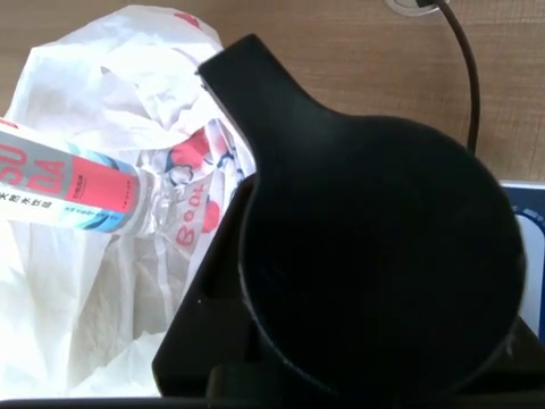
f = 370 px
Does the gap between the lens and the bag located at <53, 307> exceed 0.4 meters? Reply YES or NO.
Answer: NO
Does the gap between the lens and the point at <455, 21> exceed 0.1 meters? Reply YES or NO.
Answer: YES
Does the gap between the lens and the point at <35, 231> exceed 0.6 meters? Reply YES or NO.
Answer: NO
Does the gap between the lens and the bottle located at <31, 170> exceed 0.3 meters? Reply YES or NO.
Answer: NO
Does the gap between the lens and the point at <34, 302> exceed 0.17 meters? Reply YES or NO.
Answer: YES
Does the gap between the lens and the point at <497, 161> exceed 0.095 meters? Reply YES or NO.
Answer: YES
